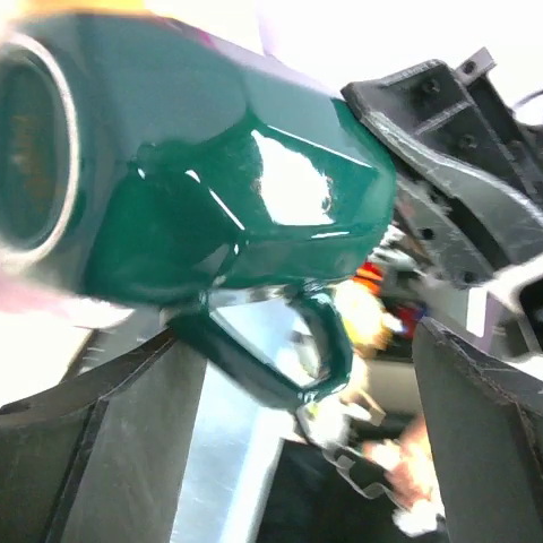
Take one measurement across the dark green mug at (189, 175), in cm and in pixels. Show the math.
Real size ≈ 7.1 cm
Edge pixels: (124, 304), (252, 53)
Size in the image = √((252 − 124)² + (304 − 53)²) = 282 px
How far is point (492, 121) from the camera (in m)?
0.208
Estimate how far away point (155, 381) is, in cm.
10.1
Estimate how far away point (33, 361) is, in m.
0.364
